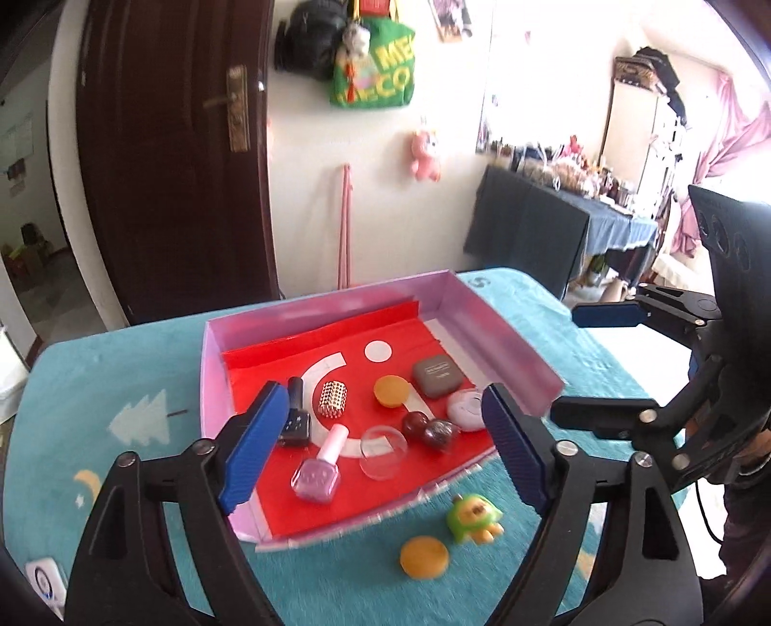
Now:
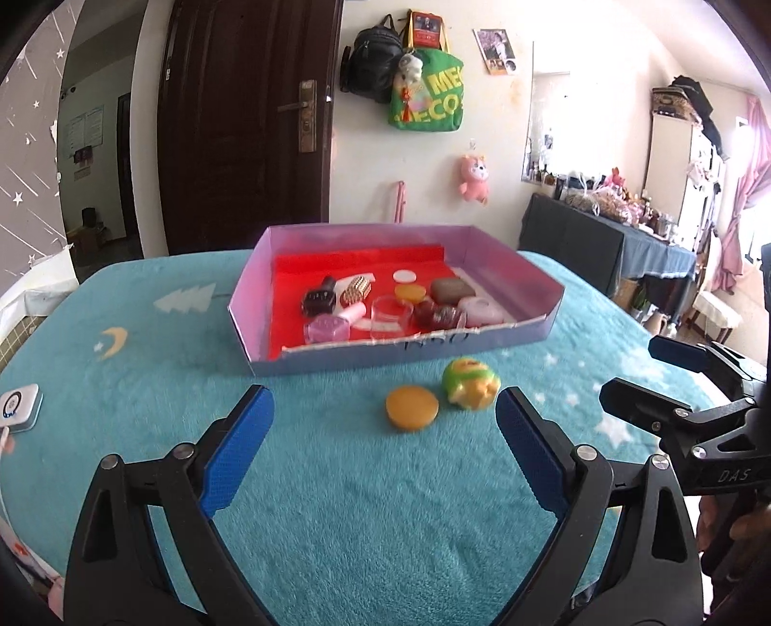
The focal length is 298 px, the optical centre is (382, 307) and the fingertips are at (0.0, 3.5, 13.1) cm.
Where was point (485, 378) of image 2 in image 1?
[489, 523]
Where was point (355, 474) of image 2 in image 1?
[387, 618]
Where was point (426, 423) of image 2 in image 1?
[439, 570]
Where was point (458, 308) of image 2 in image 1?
[451, 417]
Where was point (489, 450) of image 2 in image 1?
[492, 571]
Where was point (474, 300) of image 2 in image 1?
[468, 398]
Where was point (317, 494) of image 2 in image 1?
out of view
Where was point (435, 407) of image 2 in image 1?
[445, 555]
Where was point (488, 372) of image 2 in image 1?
[492, 515]
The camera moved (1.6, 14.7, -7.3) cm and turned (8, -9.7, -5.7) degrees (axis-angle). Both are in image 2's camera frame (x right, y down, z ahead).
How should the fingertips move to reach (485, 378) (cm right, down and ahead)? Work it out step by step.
In image 1: (489, 523)
Lens distortion: too large to triangulate
Estimated depth: about 20.6 cm
Right of the camera: about 7.5 cm
Down from the camera: about 5.2 cm
From the fingertips = (right, down, depth) - fingertips = (7.5, 5.2, 20.6) - (0.0, 3.5, 13.1) = (7.5, 1.7, 7.5) cm
Between the fingers? no
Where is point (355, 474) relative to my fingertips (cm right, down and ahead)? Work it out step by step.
In image 1: (387, 618)
Lens distortion: too large to triangulate
Estimated depth: about 16.8 cm
Right of the camera: about -1.7 cm
Down from the camera: about 10.6 cm
From the fingertips = (right, down, depth) - fingertips = (-1.7, 10.6, 16.8) - (0.0, 3.5, 13.1) = (-1.7, 7.1, 3.7) cm
Between the fingers? no
